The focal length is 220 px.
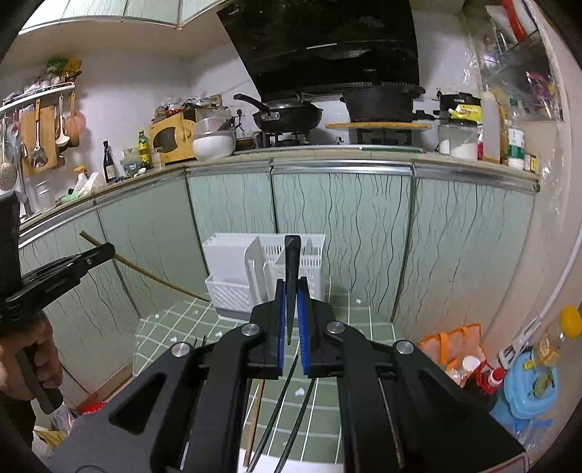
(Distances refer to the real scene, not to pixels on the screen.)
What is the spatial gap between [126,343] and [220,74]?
1705 mm

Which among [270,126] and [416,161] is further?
[270,126]

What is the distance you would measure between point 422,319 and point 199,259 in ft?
3.395

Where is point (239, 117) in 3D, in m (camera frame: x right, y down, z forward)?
(-0.322, -0.759, 1.318)

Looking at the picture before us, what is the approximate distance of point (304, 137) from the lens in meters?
0.957

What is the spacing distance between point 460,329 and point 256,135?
125.9 centimetres

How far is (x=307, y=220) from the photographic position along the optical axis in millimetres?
738

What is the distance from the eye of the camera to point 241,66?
46.01 inches

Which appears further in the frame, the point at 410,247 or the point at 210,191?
the point at 210,191

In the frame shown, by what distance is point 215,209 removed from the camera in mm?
911

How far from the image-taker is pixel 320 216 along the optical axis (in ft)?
2.329

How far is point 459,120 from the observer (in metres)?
0.447

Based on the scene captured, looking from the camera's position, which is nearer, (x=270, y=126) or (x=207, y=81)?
(x=270, y=126)

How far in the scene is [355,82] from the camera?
908 millimetres

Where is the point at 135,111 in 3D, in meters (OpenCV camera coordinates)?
(-0.988, -0.777, 1.029)

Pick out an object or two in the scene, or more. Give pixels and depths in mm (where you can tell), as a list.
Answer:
- pale green cabinet doors [233, 204]: 853 mm
- thin black chopstick [281, 398]: 291 mm
- green checked tabletop [349, 320]

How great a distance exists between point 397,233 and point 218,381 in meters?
0.658

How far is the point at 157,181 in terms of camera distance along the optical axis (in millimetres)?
792
